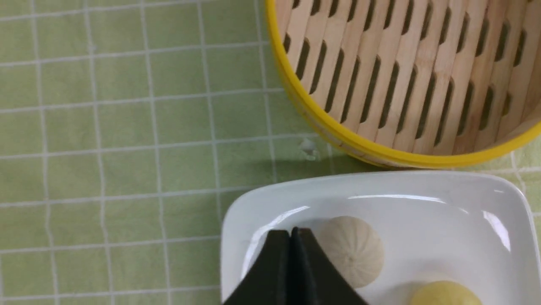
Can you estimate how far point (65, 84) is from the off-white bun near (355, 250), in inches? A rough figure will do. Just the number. 11
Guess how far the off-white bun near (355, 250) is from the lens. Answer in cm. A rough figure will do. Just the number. 27
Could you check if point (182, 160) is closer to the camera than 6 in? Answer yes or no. No.
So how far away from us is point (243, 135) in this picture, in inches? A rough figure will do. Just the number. 13
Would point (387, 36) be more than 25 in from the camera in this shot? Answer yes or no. No.
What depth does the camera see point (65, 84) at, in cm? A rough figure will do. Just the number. 33
